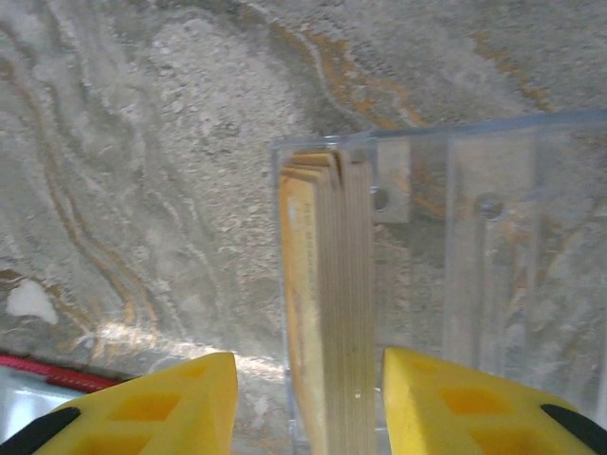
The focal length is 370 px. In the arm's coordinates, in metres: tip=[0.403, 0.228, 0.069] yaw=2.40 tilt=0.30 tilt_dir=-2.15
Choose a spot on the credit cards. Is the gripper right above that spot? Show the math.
Credit cards: at (332, 313)
Spot straight below the gripper: (314, 298)
Offset right in the image ≈ 0.006 m
Offset up in the image ≈ 0.017 m, ignoring height (the point only appears below the landing spot because of the viewpoint)
Image right, in the arm's axes = (cos(yaw), sin(yaw)) = (cos(2.40), sin(2.40)) = (-0.737, 0.675)
Image up, in the arm's axes = (-sin(yaw), cos(yaw)) = (-0.675, -0.737)
Move = offset right × image right + offset up × image up = 0.006 × (-0.737, 0.675) + 0.017 × (-0.675, -0.737) = (-0.016, -0.008) m
Goal = tip + move = (0.403, 0.228) + (-0.016, -0.008) = (0.387, 0.220) m
Length of the move = √((-0.016)² + (-0.008)²) = 0.018 m
Lined up (within 0.02 m)? 0.018 < 0.02, so yes
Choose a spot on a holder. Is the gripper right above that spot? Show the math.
Holder: at (491, 275)
Spot straight below the gripper: (314, 298)
Offset right in the image ≈ 0.068 m
Offset up in the image ≈ 0.009 m
Image right, in the arm's axes = (cos(yaw), sin(yaw)) = (cos(2.40), sin(2.40)) = (-0.737, 0.675)
Image up, in the arm's axes = (-sin(yaw), cos(yaw)) = (-0.675, -0.737)
Move = offset right × image right + offset up × image up = 0.068 × (-0.737, 0.675) + 0.009 × (-0.675, -0.737) = (-0.056, 0.039) m
Goal = tip + move = (0.403, 0.228) + (-0.056, 0.039) = (0.347, 0.267) m
Length of the move = √((-0.056)² + 0.039²) = 0.068 m
Lined up (within 0.02 m)? 0.068 ≥ 0.02, so no
